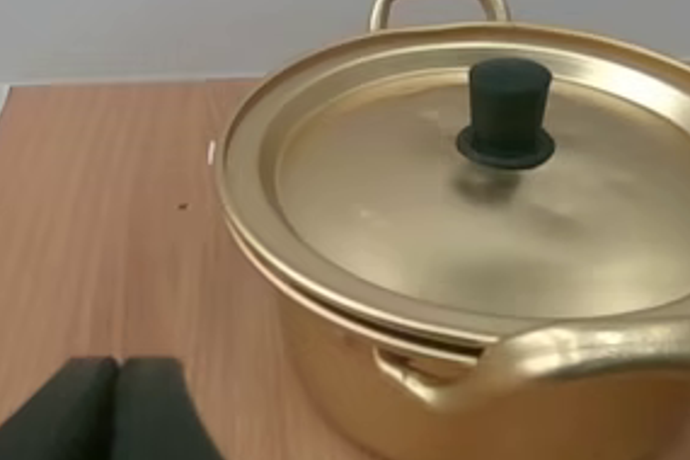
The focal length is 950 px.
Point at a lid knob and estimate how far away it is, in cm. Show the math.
Pixel: (509, 90)
Edge pixels: (504, 59), (504, 168)
Span in the image = 168 − 59 = 109 px
Real span ≈ 3.1 cm
Depth = focal length × real span ÷ span in the image = 950 × 3.1 ÷ 109 = 27.0 cm
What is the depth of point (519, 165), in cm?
26.5
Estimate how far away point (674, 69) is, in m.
0.314
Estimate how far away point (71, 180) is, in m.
0.420
